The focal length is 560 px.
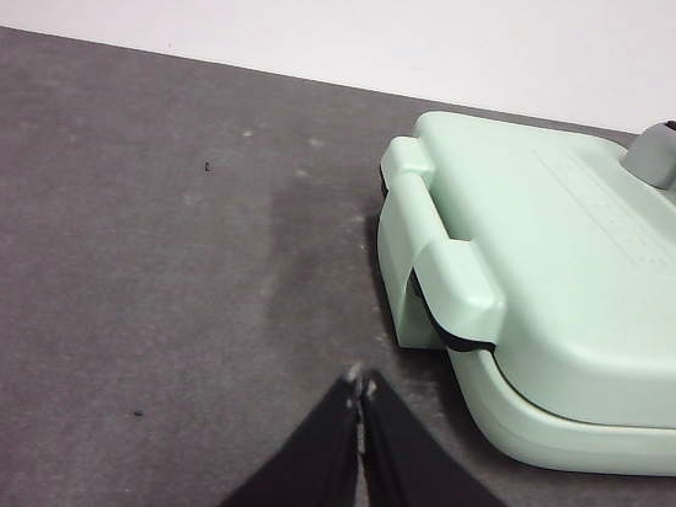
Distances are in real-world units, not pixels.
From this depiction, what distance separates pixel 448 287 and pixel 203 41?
1.773 feet

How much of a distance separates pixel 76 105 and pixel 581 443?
0.480m

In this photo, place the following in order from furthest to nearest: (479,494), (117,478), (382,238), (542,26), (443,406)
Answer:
(542,26) → (382,238) → (443,406) → (117,478) → (479,494)

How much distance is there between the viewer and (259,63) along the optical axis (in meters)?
0.683

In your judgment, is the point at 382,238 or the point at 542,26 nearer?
the point at 382,238

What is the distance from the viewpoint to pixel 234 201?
1.364 feet

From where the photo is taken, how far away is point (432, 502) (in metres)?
0.072

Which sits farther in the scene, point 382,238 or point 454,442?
point 382,238

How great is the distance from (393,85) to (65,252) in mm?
494

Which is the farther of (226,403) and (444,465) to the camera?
(226,403)

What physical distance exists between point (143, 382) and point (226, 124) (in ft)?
1.054

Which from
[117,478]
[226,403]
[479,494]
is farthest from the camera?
[226,403]

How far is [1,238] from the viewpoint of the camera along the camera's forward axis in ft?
1.091

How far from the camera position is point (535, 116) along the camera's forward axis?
751 mm

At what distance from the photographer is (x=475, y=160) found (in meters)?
0.330

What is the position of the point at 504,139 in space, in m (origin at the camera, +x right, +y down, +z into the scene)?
(0.112, -0.076, 0.370)

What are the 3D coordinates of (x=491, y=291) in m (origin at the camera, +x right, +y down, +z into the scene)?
(0.064, 0.016, 0.232)

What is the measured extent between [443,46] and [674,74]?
0.322 m

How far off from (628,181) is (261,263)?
23.7 centimetres

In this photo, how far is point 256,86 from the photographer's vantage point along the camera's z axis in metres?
0.639

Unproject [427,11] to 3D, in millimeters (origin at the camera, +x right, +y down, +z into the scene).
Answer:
(107, -289, 667)

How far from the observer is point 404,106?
68.0cm

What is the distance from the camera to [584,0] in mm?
673
